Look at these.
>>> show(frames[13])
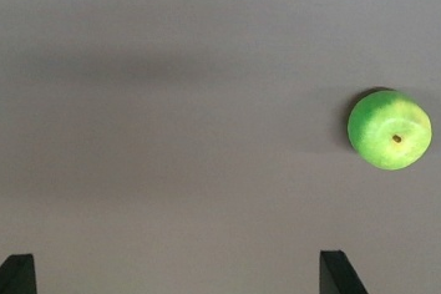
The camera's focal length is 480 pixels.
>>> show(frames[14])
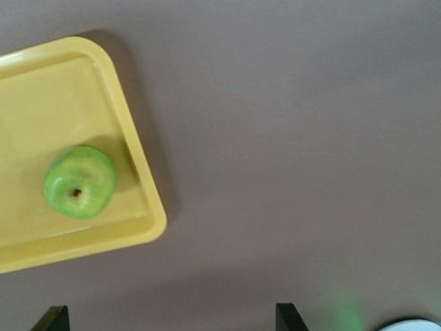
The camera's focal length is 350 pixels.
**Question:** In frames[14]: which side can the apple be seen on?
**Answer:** left

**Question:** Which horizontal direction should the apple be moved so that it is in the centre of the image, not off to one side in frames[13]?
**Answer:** left

